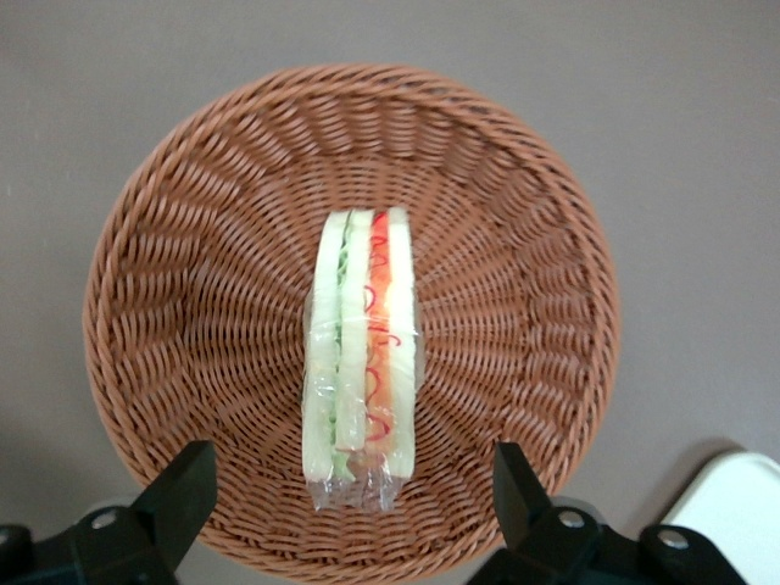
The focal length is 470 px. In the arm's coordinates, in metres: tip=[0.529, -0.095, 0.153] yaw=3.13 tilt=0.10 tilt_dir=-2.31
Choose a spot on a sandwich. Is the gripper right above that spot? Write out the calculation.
Sandwich: pixel (363, 354)
Going straight down, the gripper lands at: (358, 411)
Offset right in the image ≈ 0.003 m
Offset up in the image ≈ 0.020 m
Image right, in the arm's axes = (cos(yaw), sin(yaw)) = (cos(3.13), sin(3.13)) = (-1.000, 0.012)
Image up, in the arm's axes = (-sin(yaw), cos(yaw)) = (-0.012, -1.000)
Move = offset right × image right + offset up × image up = 0.003 × (-1.000, 0.012) + 0.020 × (-0.012, -1.000) = (-0.003, -0.020) m
New position = tip + move = (0.529, -0.095) + (-0.003, -0.020) = (0.526, -0.115) m
Distance to move = √((-0.003)² + (-0.020)²) = 0.02022 m
Lined up (within 0.02 m)? 0.02022 ≥ 0.02, so no
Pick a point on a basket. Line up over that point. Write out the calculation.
Basket: pixel (195, 305)
Going straight down, the gripper lands at: (358, 411)
Offset right in the image ≈ -0.101 m
Offset up in the image ≈ 0.037 m
Image right, in the arm's axes = (cos(yaw), sin(yaw)) = (cos(3.13), sin(3.13)) = (-1.000, 0.012)
Image up, in the arm's axes = (-sin(yaw), cos(yaw)) = (-0.012, -1.000)
Move = offset right × image right + offset up × image up = -0.101 × (-1.000, 0.012) + 0.037 × (-0.012, -1.000) = (0.101, -0.038) m
New position = tip + move = (0.529, -0.095) + (0.101, -0.038) = (0.630, -0.133) m
Distance to move = √(0.101² + (-0.038)²) = 0.108 m
Lined up already (within 0.02 m)? 0.108 ≥ 0.02, so no
